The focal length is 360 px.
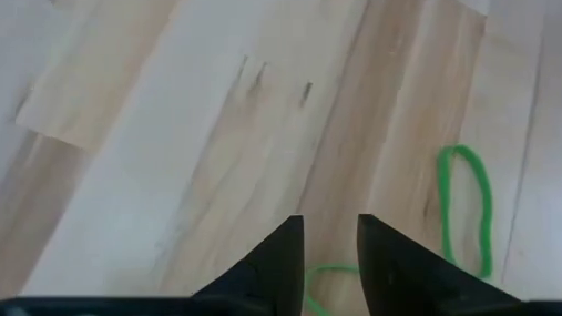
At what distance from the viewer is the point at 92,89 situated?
0.18 m

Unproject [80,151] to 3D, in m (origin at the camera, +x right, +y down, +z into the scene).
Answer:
(-0.092, -0.003, 0.170)

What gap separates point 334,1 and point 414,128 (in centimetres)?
8.9

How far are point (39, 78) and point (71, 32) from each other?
0.03 meters

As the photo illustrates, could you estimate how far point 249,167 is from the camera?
0.595ft

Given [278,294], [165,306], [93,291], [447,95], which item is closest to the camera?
[165,306]

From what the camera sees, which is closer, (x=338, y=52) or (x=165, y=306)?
(x=165, y=306)

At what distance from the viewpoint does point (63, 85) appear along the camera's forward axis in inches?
6.95

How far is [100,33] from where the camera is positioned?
0.19 metres

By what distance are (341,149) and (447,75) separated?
3.40 inches

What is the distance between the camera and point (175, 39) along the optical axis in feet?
0.63

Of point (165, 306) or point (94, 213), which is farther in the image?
point (94, 213)

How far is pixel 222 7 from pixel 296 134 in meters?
0.08

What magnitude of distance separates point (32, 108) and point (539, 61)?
0.30 metres

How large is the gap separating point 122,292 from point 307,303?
83mm

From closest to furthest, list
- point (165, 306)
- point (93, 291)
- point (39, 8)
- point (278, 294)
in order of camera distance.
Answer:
1. point (165, 306)
2. point (278, 294)
3. point (93, 291)
4. point (39, 8)

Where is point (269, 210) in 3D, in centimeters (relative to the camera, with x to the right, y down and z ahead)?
(-0.5, 2.6, 17.8)

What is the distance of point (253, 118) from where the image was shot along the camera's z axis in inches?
7.41

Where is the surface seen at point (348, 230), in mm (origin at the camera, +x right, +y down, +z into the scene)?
(35, 37, 182)

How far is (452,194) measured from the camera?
19.6cm

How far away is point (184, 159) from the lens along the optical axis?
0.582 feet

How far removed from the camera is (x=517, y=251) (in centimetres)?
19.4

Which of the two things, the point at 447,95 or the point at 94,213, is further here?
the point at 447,95
